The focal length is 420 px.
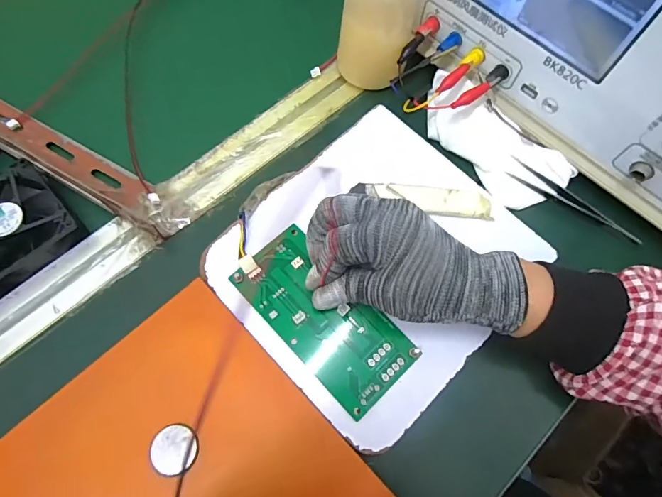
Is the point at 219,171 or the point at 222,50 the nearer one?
the point at 219,171

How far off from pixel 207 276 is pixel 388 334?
13.8cm

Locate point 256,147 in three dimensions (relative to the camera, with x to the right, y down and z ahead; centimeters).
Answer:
(-6.6, -9.0, 37.2)

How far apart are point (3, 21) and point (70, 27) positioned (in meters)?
0.06

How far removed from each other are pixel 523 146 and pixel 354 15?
180 millimetres

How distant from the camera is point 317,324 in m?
0.30

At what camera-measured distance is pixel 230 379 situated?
0.29 meters

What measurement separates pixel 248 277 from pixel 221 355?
0.190 feet

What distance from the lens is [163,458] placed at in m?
0.26

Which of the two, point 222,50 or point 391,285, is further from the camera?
point 222,50

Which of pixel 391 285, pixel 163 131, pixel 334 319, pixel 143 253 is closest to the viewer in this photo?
pixel 391 285

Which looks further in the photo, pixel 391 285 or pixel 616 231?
pixel 616 231

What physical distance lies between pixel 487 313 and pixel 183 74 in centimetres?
40.2

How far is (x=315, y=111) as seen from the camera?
0.39 meters

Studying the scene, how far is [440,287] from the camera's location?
251 mm

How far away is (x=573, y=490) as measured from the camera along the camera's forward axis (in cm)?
69.2

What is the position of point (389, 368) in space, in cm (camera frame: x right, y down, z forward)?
(4.0, 8.3, 28.9)

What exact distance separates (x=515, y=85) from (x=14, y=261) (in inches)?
16.34

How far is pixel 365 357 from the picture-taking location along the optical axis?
0.950 feet

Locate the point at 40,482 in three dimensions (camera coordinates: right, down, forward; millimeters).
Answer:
(-164, 132, 237)

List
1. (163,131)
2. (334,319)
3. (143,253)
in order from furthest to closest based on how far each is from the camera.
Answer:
(163,131), (143,253), (334,319)

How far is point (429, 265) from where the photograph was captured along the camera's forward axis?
25.0cm

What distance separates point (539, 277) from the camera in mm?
272
